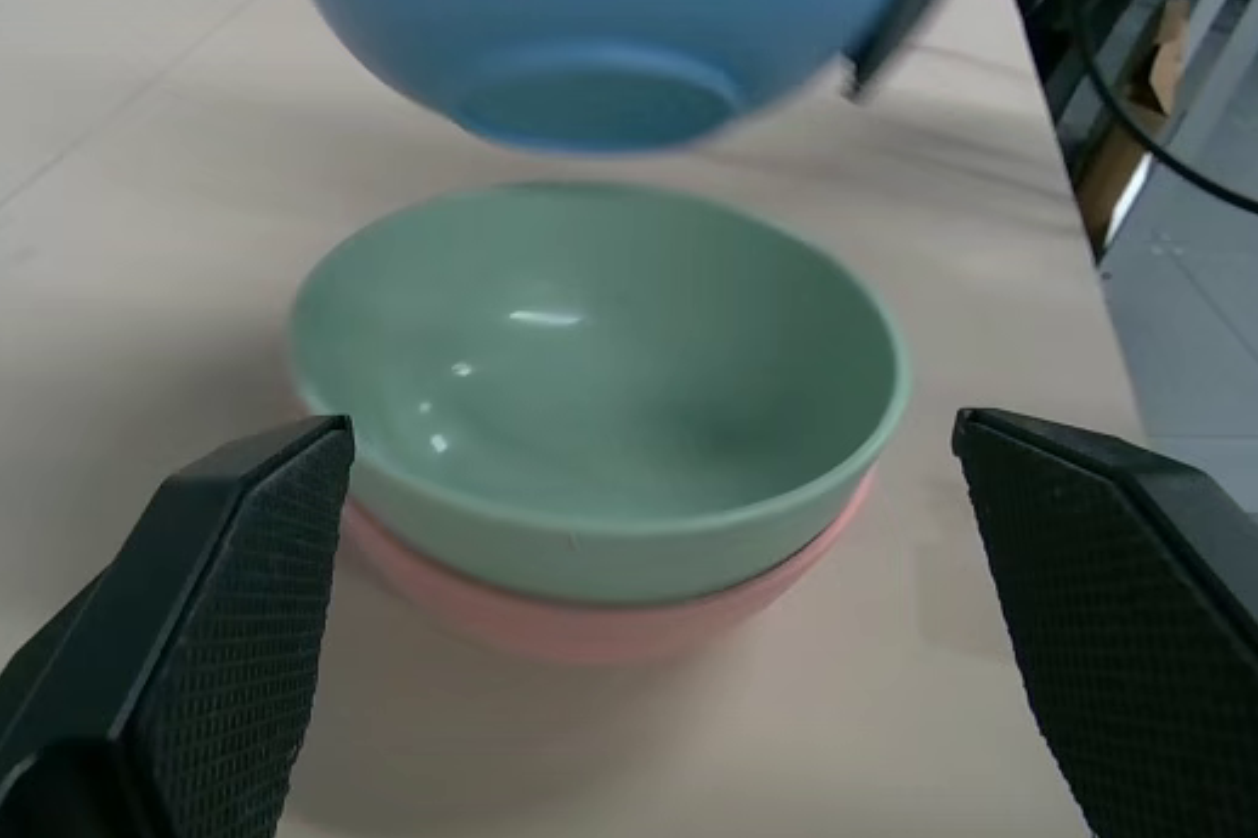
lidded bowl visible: No.
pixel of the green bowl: (605, 384)
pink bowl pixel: (593, 613)
